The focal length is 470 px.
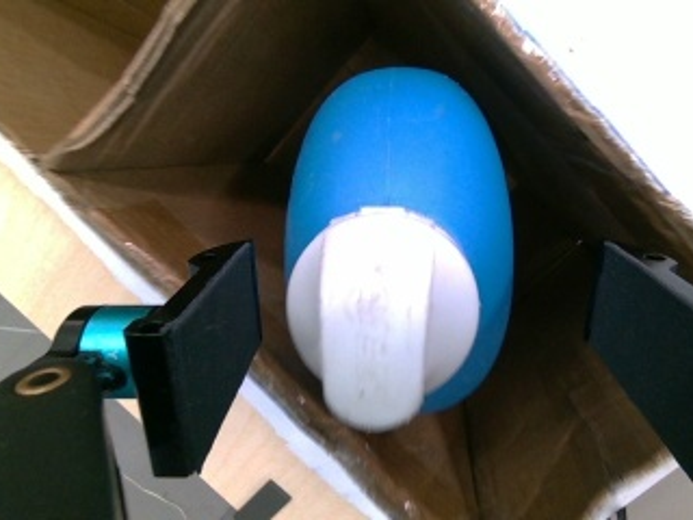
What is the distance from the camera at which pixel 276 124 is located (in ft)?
0.80

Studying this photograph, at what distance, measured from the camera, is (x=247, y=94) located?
7.02 inches

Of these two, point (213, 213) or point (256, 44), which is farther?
point (213, 213)

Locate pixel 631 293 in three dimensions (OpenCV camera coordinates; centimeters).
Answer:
(5.5, 0.6, 8.6)

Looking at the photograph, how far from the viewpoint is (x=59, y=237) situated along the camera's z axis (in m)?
0.34

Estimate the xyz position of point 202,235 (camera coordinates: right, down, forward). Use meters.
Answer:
(-0.045, -0.008, 0.151)

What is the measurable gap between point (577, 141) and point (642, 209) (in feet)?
0.07

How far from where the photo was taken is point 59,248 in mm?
336

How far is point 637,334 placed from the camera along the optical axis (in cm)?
8.4

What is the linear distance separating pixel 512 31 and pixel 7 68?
0.450 ft

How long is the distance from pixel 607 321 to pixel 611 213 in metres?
0.04

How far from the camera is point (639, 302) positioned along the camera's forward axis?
0.272ft

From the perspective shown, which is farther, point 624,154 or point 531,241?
point 531,241

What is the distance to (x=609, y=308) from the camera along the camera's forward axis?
0.307ft

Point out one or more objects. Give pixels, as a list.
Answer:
- white round cap [397,269]

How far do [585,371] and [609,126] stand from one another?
0.10m

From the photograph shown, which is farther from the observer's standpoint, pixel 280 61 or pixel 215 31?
pixel 280 61

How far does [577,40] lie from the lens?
0.23 m
